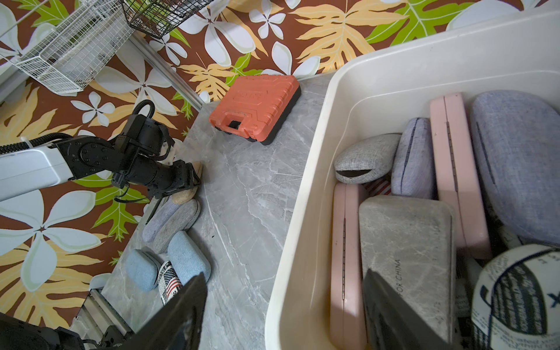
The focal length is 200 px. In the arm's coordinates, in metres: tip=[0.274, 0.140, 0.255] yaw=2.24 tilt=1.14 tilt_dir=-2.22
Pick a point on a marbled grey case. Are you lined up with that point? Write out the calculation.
Marbled grey case: pixel (406, 260)
Spot straight below the gripper: (345, 305)
Error right in the image ≈ 0.062 m
Error up in the image ≈ 0.028 m
Image right, in the arm's axes = (cos(yaw), sin(yaw)) = (cos(2.24), sin(2.24)) = (-0.620, 0.784)
Image up, in the arm's axes = (-sin(yaw), cos(yaw)) = (-0.784, -0.620)
Move = error right * image right + error up * image up = 0.062 * (-0.620, 0.784) + 0.028 * (-0.784, -0.620) = (-0.060, 0.031) m
Goal = tip + move = (0.274, 0.140) + (-0.060, 0.031) = (0.214, 0.171) m
Length of the move = sqrt((-0.060)^2 + 0.031^2) = 0.068 m
Lined up (within 0.02 m)? 0.068 >= 0.02, so no
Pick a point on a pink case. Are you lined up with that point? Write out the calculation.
Pink case: pixel (454, 169)
Spot straight below the gripper: (345, 305)
Error right in the image ≈ 0.126 m
Error up in the image ≈ 0.102 m
Image right, in the arm's axes = (cos(yaw), sin(yaw)) = (cos(2.24), sin(2.24)) = (-0.620, 0.784)
Image up, in the arm's axes = (-sin(yaw), cos(yaw)) = (-0.784, -0.620)
Move = error right * image right + error up * image up = 0.126 * (-0.620, 0.784) + 0.102 * (-0.784, -0.620) = (-0.158, 0.036) m
Goal = tip + move = (0.274, 0.140) + (-0.158, 0.036) = (0.116, 0.176) m
Length of the move = sqrt((-0.158)^2 + 0.036^2) = 0.162 m
Lined up (within 0.02 m)? 0.162 >= 0.02, so no
